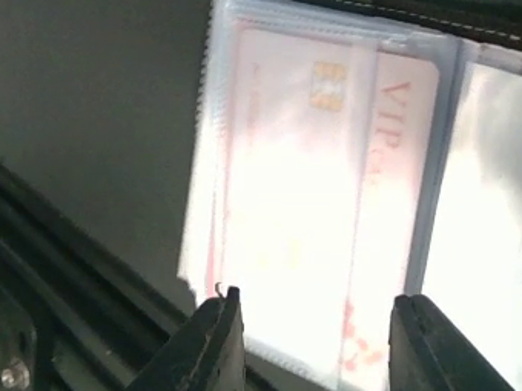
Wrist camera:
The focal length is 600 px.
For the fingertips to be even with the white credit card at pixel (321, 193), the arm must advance 5 centimetres.
